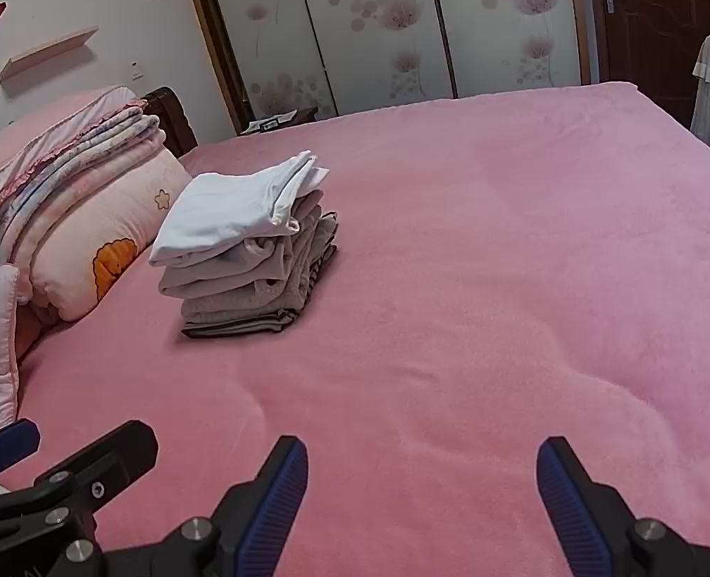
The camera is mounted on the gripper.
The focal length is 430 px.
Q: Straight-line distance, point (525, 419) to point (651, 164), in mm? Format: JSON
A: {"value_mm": 671}
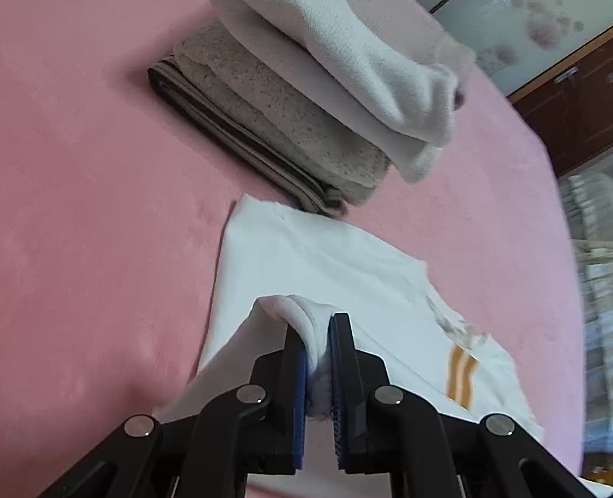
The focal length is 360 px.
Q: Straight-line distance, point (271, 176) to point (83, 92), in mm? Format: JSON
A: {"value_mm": 178}
